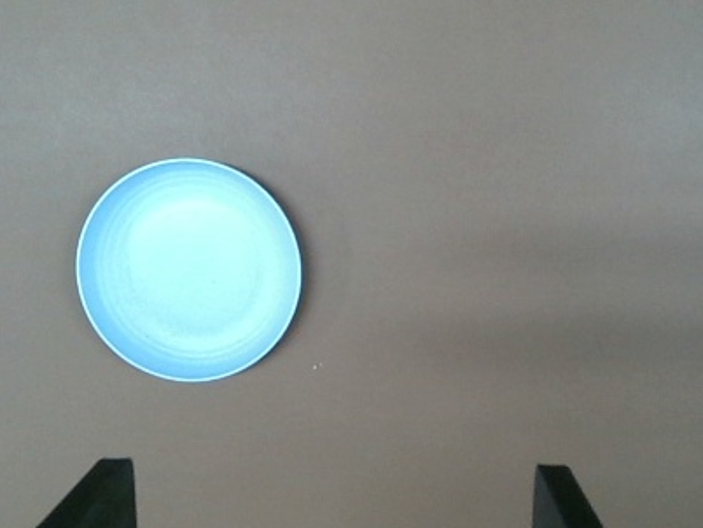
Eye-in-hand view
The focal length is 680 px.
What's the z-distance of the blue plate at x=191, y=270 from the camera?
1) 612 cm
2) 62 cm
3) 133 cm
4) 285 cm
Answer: 2) 62 cm
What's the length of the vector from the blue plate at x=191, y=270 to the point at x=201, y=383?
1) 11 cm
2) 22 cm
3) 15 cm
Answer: 1) 11 cm
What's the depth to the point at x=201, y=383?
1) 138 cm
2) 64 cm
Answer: 2) 64 cm
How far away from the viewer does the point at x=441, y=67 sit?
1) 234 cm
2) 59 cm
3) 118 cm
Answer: 2) 59 cm
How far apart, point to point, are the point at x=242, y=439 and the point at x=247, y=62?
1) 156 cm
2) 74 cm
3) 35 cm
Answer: 3) 35 cm
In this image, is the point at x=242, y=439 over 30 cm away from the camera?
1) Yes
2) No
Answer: 1) Yes
